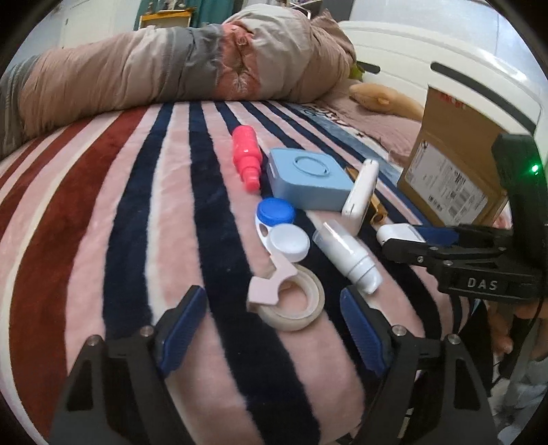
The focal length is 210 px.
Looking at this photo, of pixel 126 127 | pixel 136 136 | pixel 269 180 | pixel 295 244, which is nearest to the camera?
pixel 295 244

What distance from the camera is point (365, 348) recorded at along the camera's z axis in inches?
2.97

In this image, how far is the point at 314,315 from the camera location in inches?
4.52

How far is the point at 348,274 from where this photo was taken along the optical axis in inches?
5.50

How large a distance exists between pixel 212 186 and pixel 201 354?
0.149 meters

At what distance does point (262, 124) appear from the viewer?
0.370 m

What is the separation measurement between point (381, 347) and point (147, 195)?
0.668ft

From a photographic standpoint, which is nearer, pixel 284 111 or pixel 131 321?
pixel 131 321

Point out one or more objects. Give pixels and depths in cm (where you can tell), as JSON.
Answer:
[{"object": "white headboard", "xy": [445, 72]}, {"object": "light blue square box", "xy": [308, 178], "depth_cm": 19.1}, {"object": "white tube", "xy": [349, 255], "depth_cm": 14.0}, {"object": "pink dispenser", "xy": [291, 294], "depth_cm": 13.0}, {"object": "pink bottle", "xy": [247, 161], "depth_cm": 20.6}, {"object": "rolled duvet", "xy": [171, 72], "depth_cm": 34.8}]

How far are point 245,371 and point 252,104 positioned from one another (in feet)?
1.923

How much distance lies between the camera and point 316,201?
19.3 cm

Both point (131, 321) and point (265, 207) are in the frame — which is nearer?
point (131, 321)

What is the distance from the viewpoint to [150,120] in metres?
0.318

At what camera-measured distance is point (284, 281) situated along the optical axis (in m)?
0.123

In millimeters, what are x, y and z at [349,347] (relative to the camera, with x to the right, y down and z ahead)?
(47, 71, 110)

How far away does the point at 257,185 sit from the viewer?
0.195 metres

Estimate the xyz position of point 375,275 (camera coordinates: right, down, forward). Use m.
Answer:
(0.071, 0.031, 0.132)

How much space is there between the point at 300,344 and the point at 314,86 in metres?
0.709
